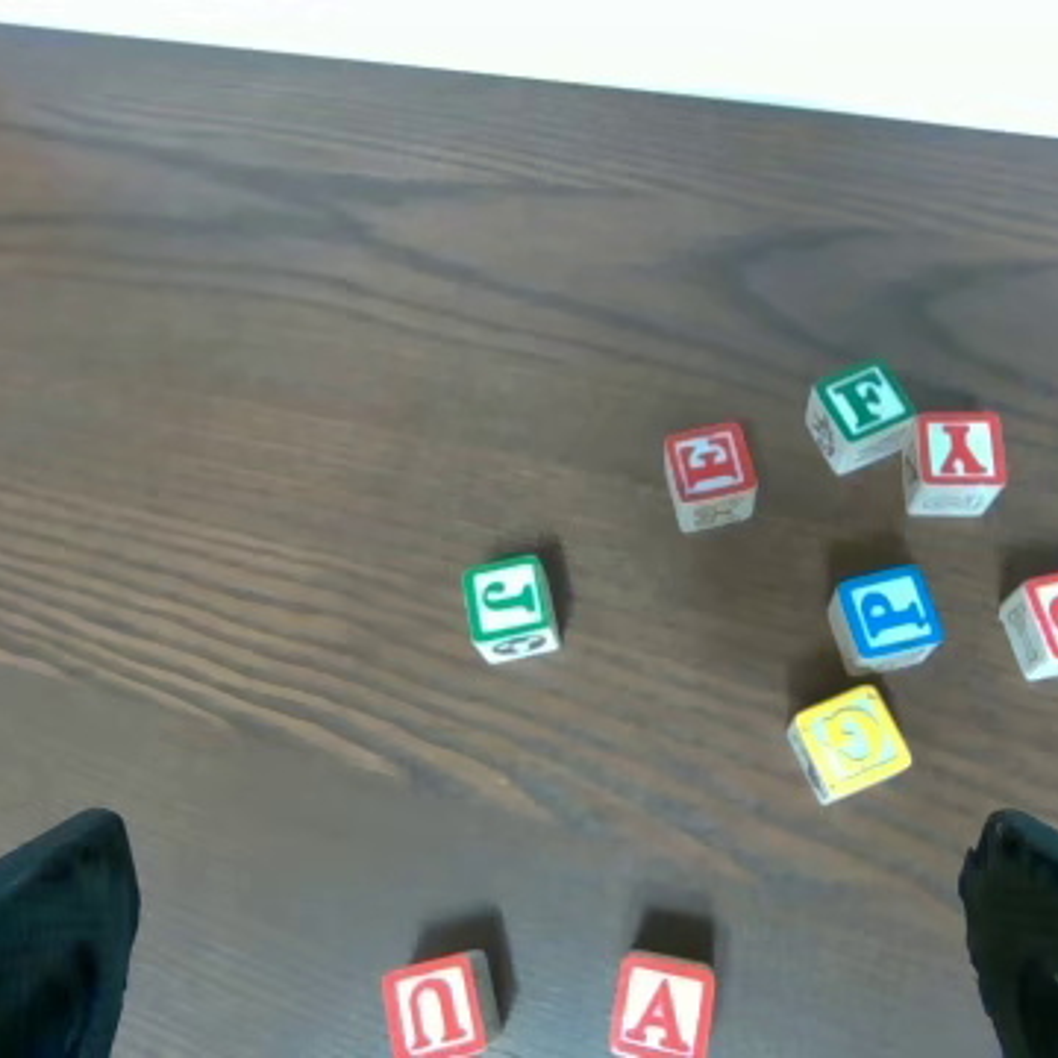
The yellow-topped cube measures 3.4 cm across.
